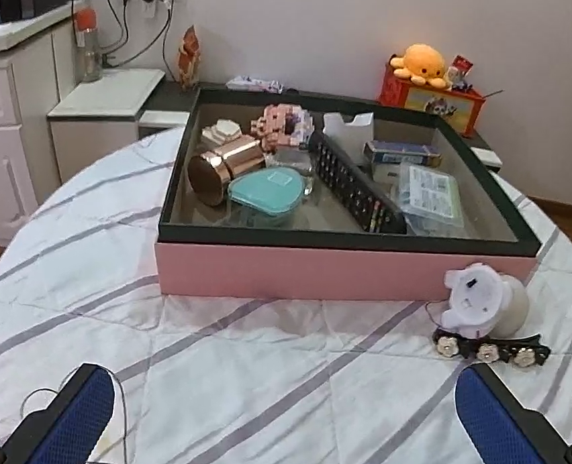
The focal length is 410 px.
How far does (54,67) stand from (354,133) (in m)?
1.13

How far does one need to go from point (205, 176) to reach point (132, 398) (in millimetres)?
189

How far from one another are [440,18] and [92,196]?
1428 millimetres

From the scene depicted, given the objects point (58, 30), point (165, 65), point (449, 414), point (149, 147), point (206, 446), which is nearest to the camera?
point (206, 446)

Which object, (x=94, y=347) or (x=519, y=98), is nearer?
(x=94, y=347)

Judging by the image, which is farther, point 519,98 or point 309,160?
point 519,98

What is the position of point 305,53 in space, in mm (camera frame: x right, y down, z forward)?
(72, -643, 1396)

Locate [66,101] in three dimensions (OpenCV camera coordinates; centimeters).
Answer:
(-70.4, -42.7, 115.1)

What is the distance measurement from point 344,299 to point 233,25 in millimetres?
1306

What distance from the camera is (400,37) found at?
4.445 feet

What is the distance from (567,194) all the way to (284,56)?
1597 millimetres

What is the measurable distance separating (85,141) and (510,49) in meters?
1.59

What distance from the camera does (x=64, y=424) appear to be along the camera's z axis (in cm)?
7.6

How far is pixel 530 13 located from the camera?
1.25 m

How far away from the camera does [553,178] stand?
5.717 feet

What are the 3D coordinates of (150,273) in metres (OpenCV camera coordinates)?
(-0.097, 0.029, 0.282)

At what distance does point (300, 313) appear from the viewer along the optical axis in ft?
0.90

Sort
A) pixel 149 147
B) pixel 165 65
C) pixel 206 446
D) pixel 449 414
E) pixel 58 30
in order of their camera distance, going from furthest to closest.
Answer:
pixel 165 65 > pixel 58 30 > pixel 149 147 > pixel 449 414 > pixel 206 446

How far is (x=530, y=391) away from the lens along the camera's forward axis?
0.774ft

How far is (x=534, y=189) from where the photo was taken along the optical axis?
1.79 meters

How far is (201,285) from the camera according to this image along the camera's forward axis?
0.27 m

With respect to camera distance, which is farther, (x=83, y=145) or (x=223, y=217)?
(x=83, y=145)

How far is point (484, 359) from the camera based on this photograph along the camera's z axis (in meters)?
0.26
